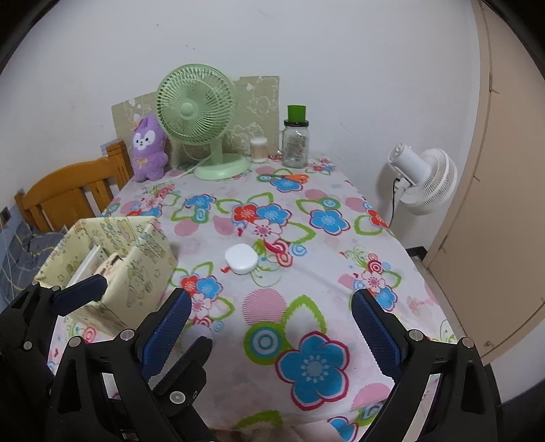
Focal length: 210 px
[INFO] the surface at (x=423, y=189) camera depth: 58.6 cm
[INFO] depth margin the surface at (x=423, y=153) over the surface at (x=280, y=299): 35.9 cm
[INFO] the surface at (x=216, y=183) camera range: 53.4 cm
[INFO] the surface at (x=365, y=193) depth (from camera): 85.5 cm
[INFO] sensor-to-surface at (x=268, y=381) distance: 18.7 cm
[INFO] range the surface at (x=216, y=183) to the surface at (x=268, y=381): 47.6 cm
[INFO] Distance (the surface at (x=423, y=153), the surface at (x=97, y=238)): 103.7 cm
